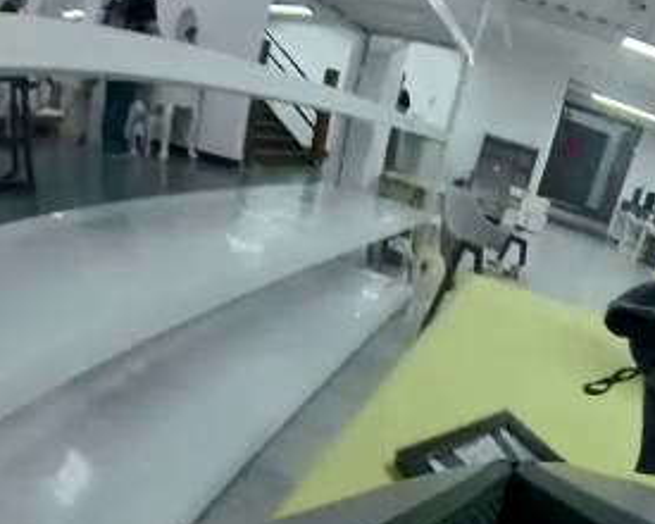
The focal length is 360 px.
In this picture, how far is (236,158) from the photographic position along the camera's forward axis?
156.23 inches

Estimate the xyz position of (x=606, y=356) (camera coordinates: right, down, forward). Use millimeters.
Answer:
(381, 136, 389)

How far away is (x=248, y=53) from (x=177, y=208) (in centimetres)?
310.8

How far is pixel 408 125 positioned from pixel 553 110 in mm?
4417

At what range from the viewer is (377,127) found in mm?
2005

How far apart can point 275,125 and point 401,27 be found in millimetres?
3520

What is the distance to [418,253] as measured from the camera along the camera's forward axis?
1.991m

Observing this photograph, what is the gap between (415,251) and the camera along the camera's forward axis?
80.34 inches

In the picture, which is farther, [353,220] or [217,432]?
[353,220]

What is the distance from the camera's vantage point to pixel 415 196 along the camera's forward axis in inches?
81.34

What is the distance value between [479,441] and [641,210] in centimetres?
593.8

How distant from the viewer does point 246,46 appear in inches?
141.19

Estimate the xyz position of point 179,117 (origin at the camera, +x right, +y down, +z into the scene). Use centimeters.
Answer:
(-163.4, -149.1, 399.2)

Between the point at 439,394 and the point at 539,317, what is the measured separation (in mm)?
280

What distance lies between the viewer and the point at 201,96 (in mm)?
3872

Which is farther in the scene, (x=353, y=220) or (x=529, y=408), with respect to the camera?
(x=353, y=220)

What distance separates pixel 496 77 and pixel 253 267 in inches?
200.32

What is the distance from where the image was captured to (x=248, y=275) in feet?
2.684

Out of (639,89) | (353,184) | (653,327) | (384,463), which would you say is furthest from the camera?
(639,89)

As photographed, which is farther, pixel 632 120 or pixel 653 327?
pixel 632 120

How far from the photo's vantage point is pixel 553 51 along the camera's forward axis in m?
4.000

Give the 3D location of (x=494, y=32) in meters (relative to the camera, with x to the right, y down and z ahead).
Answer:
(2.025, -3.335, 4.273)

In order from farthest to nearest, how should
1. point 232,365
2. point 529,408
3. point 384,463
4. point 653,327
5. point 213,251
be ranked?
point 232,365 > point 213,251 > point 529,408 > point 384,463 > point 653,327
